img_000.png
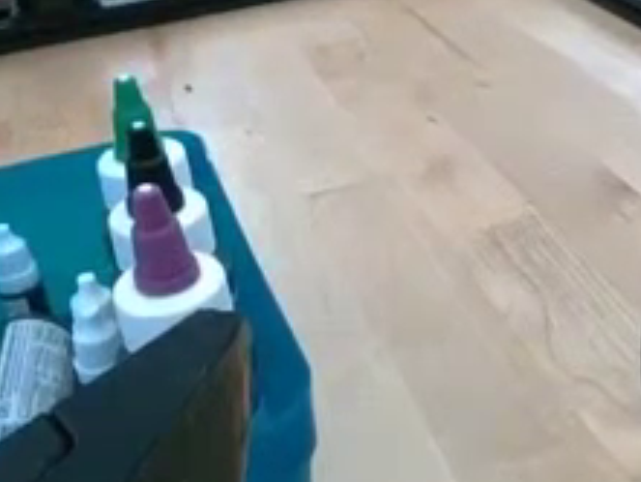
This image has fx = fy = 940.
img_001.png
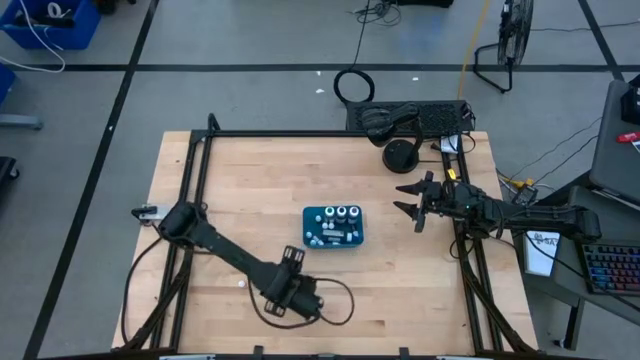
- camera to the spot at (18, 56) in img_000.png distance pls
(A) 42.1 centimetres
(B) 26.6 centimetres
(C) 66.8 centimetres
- (C)
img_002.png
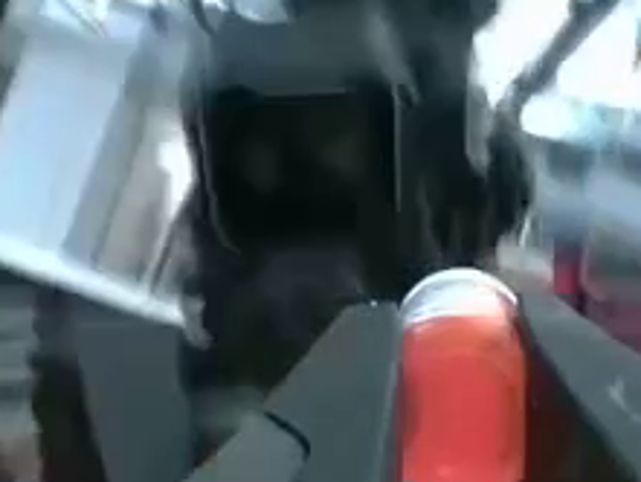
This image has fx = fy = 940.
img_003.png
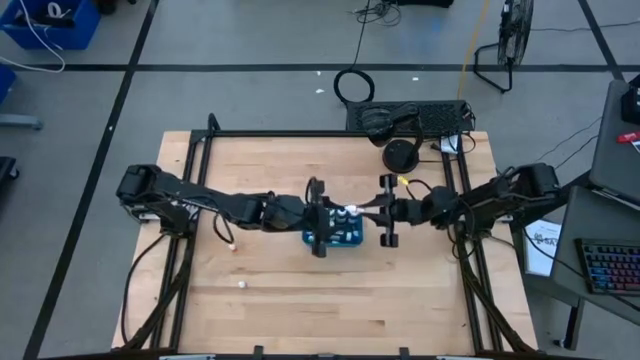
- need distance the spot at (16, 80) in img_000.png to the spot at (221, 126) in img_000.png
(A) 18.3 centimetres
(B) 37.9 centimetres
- (A)
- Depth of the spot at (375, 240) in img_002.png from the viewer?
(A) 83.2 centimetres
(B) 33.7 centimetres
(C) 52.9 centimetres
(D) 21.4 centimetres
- (D)
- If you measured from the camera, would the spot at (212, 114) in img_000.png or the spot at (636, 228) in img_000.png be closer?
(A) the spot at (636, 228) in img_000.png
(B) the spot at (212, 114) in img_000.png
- (A)
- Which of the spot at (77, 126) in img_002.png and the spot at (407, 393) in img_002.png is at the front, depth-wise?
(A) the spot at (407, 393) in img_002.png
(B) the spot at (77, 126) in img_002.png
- (A)
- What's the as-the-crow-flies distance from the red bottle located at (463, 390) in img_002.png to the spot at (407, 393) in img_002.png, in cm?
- 0.5 centimetres.
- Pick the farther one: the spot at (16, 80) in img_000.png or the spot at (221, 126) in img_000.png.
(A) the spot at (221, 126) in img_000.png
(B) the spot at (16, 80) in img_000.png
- (B)
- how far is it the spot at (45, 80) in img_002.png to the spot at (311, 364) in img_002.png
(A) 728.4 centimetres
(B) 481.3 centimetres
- (B)
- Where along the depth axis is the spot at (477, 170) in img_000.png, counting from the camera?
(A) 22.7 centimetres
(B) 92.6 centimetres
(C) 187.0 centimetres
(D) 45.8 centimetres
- (D)
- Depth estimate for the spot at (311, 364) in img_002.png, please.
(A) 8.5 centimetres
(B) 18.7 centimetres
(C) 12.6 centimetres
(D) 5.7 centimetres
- (A)
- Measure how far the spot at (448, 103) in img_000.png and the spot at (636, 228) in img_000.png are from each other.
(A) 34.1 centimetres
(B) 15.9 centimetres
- (B)
